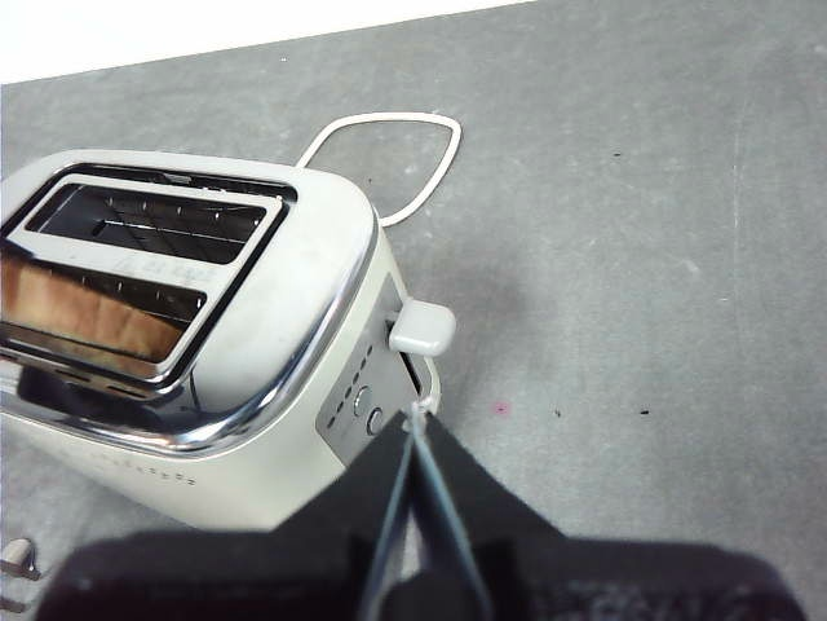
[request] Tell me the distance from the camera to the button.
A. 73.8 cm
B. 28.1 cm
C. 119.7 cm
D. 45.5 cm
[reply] B.
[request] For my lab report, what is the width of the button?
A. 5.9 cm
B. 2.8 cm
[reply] B.
